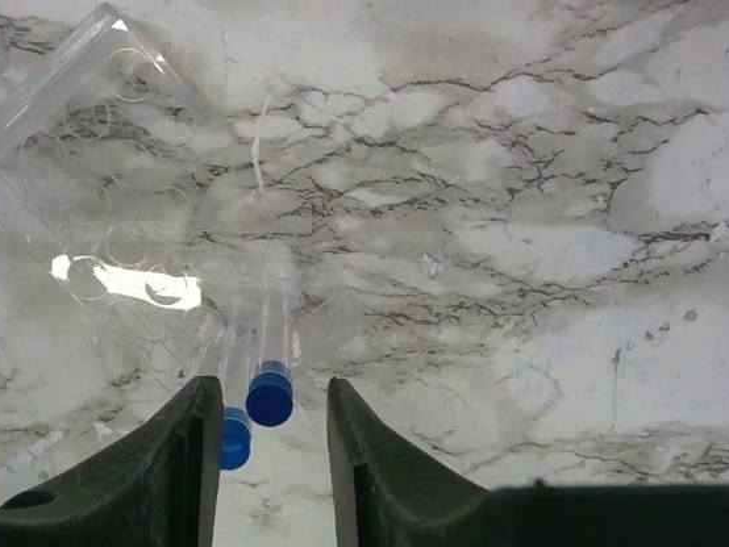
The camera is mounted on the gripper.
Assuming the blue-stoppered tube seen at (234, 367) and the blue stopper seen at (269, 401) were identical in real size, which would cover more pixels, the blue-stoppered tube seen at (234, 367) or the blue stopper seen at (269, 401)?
the blue stopper
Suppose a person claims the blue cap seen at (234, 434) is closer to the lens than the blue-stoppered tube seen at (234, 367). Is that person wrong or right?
right
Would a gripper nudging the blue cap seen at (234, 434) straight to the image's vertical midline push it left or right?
right
